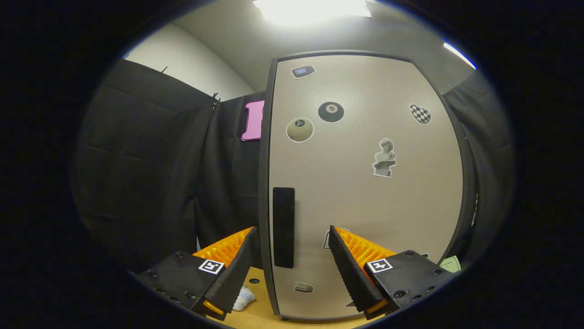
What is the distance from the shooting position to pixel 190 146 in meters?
0.938

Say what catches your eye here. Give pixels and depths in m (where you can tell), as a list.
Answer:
- cloth (242, 299)
- beige cabinet (364, 192): 0.193 m

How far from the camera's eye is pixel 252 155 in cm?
89.0

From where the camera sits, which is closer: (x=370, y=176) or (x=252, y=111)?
(x=370, y=176)

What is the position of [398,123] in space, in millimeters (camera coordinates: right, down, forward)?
(175, -83, 186)

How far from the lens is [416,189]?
0.541 feet

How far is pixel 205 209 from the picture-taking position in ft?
2.777

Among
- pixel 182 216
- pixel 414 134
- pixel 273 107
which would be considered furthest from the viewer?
pixel 182 216

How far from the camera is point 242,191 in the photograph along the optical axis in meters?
0.849

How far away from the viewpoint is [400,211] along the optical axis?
0.556 feet

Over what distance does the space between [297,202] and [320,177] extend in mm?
56

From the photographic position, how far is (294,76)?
0.847ft

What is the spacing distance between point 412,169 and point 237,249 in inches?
9.98

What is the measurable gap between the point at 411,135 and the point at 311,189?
19.8 centimetres

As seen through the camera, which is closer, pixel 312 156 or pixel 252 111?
pixel 312 156

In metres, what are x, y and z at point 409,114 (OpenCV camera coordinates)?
(0.205, -0.108, 0.179)

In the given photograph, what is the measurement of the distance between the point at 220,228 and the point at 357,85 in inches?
42.31

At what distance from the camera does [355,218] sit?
19.1 cm
